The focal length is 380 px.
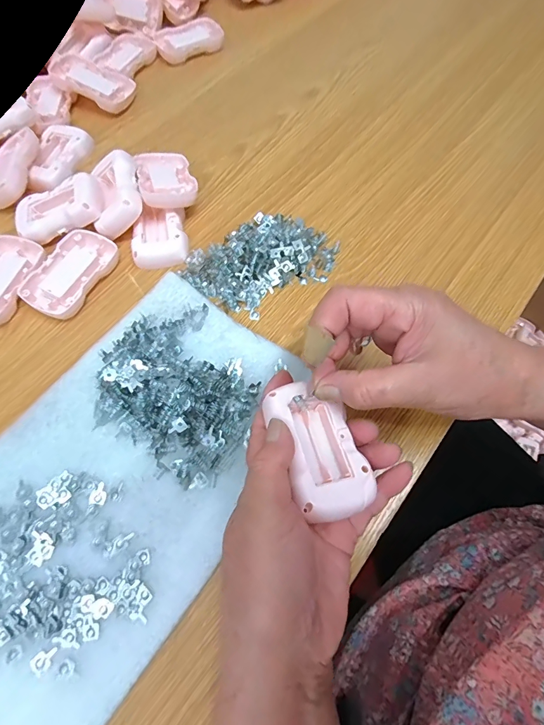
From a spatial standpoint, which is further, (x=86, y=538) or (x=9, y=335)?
(x=9, y=335)

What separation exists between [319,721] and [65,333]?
32.3 centimetres

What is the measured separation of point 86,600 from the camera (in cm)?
24.4

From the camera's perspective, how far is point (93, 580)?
249 mm

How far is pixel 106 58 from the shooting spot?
0.48 meters

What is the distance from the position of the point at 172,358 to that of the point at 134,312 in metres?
0.06

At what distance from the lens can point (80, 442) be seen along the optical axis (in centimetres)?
28.5

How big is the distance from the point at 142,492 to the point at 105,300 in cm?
18.0

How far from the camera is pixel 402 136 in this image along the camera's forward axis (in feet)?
1.45

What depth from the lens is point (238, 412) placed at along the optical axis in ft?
0.93

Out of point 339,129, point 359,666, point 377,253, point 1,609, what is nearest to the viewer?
point 1,609

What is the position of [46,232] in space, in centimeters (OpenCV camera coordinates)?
(-21.3, -12.3, 35.8)

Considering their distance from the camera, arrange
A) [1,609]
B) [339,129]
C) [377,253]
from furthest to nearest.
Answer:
[339,129]
[377,253]
[1,609]

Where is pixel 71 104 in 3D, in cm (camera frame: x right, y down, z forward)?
(-24.3, -31.3, 45.9)

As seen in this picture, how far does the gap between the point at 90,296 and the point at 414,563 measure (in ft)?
1.25

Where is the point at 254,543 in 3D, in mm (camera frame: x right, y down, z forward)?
(-8, 86, 180)

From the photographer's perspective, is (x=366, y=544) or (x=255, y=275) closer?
(x=366, y=544)

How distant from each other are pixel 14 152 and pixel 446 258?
45.2 cm

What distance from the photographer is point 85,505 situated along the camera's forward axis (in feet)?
0.88

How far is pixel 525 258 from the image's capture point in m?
0.37

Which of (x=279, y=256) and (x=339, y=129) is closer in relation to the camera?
(x=279, y=256)

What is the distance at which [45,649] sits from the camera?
0.23m

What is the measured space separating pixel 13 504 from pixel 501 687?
321 mm
